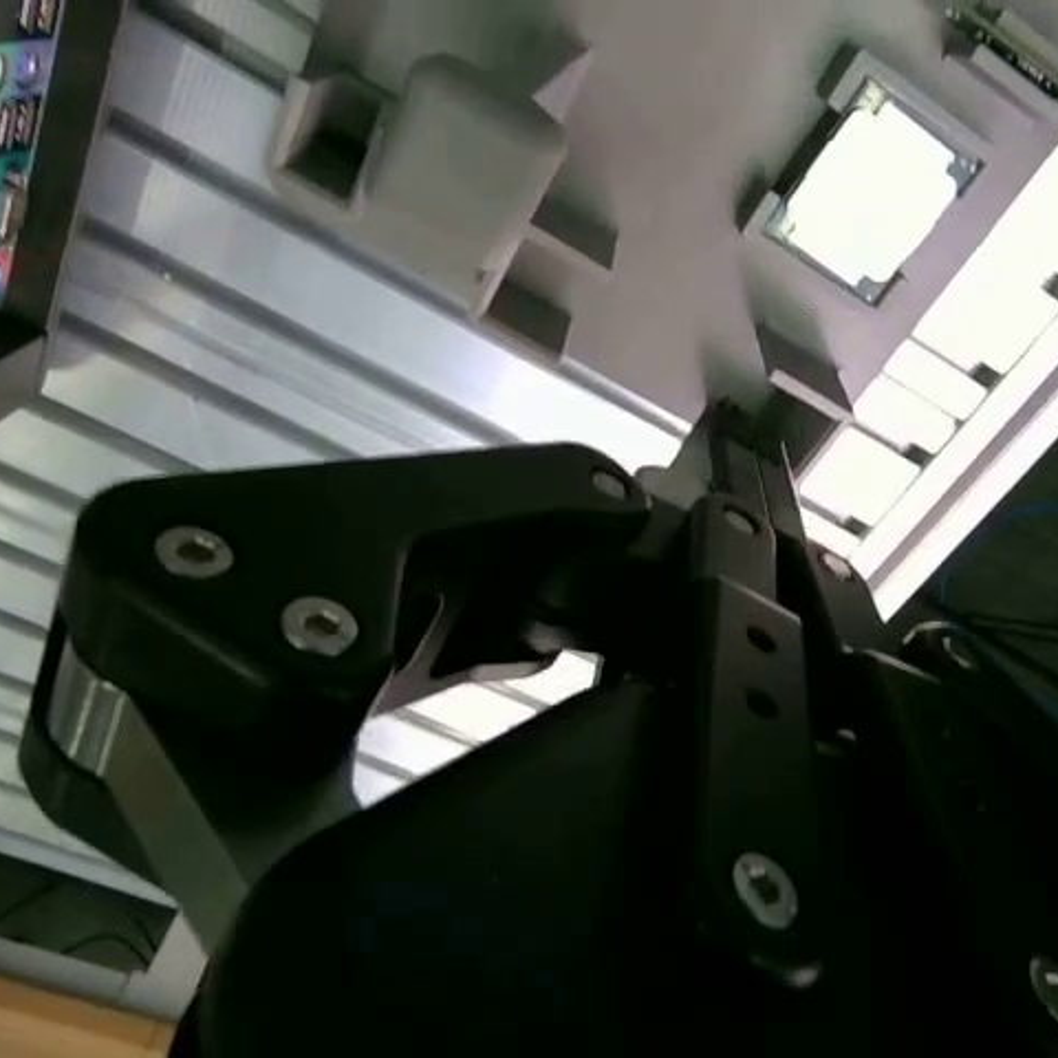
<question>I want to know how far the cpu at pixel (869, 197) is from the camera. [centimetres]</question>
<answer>27.5</answer>
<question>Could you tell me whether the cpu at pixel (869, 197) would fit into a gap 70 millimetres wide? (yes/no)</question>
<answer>Yes</answer>
